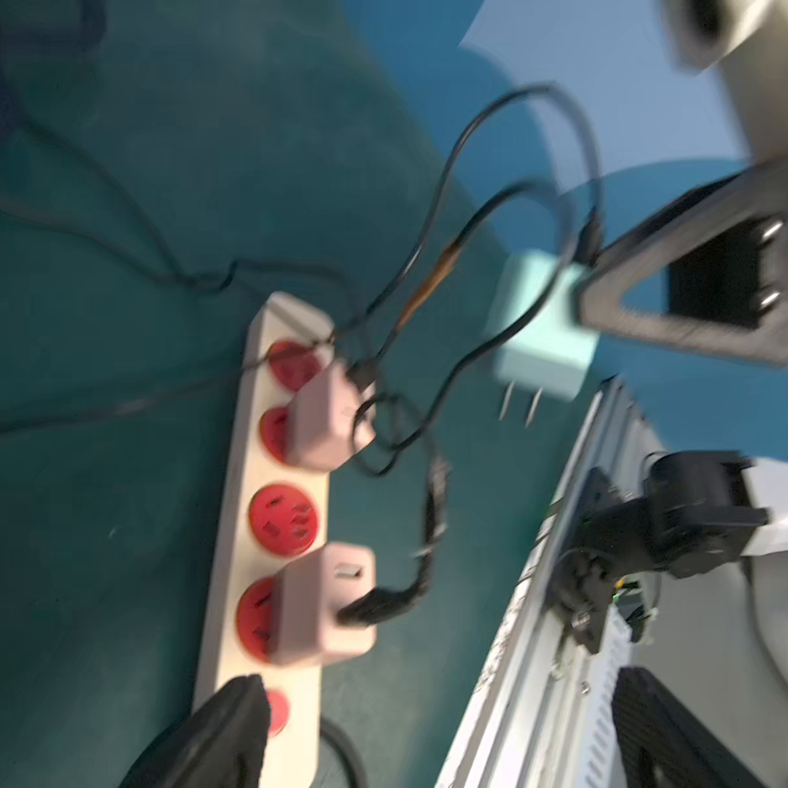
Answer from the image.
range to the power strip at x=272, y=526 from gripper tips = 144 mm
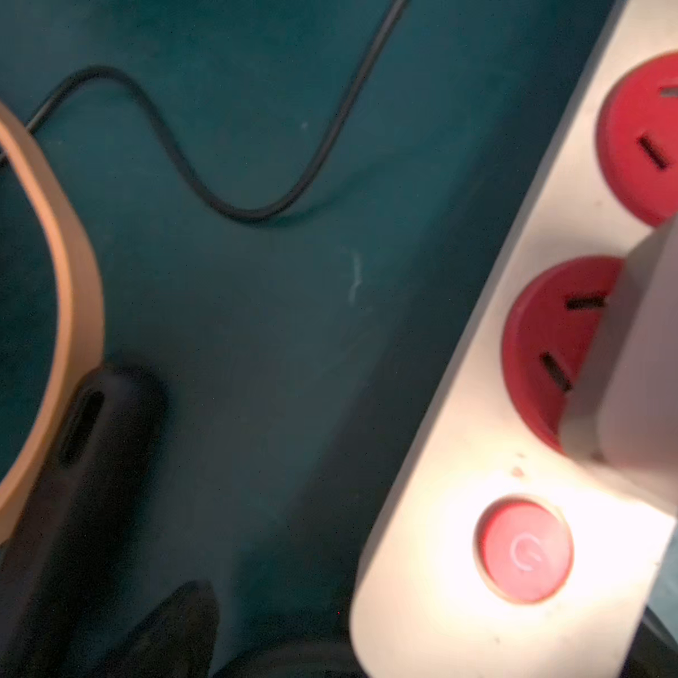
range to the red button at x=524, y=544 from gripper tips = 42 mm
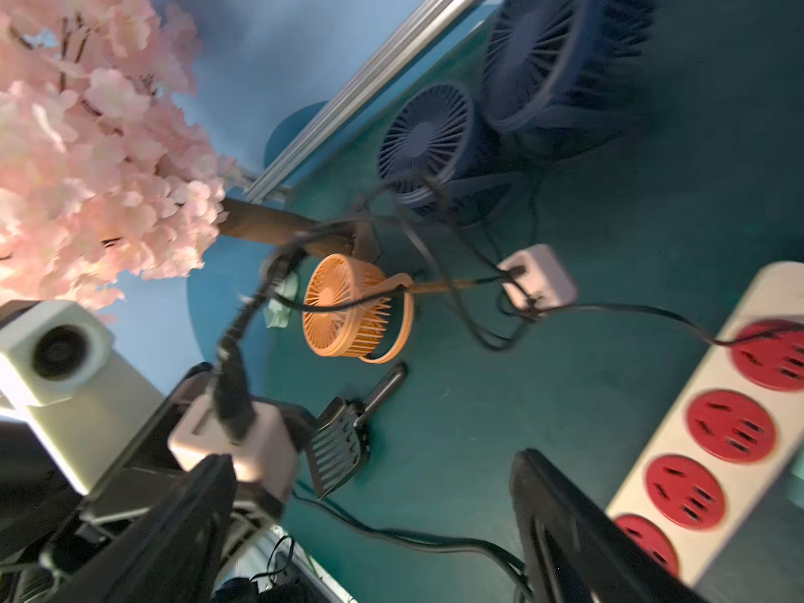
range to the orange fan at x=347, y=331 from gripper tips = 322 mm
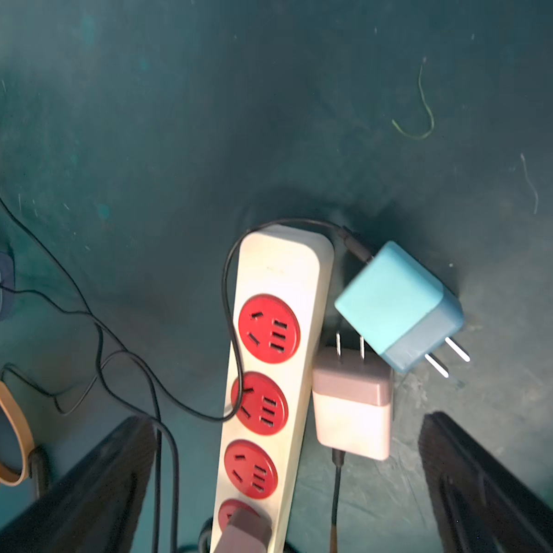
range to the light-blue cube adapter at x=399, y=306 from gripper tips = 77 mm
